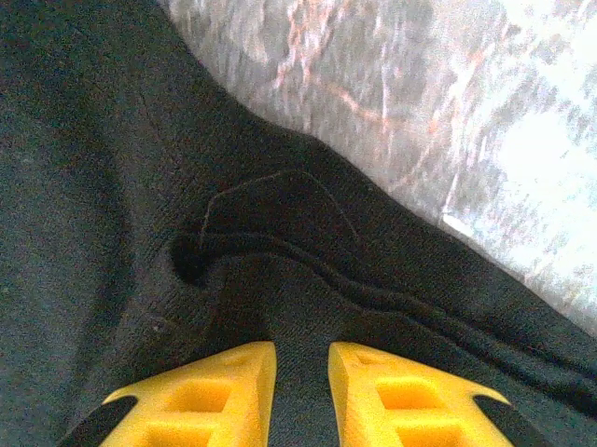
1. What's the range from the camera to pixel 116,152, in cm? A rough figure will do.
Around 7 cm.
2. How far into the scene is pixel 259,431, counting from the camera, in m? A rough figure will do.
Maybe 0.08 m.
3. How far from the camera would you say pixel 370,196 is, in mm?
About 74 mm from the camera.
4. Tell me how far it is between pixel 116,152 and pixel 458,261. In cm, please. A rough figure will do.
Close to 7 cm.
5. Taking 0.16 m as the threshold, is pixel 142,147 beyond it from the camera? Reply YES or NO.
NO
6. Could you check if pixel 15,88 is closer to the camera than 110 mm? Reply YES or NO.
YES
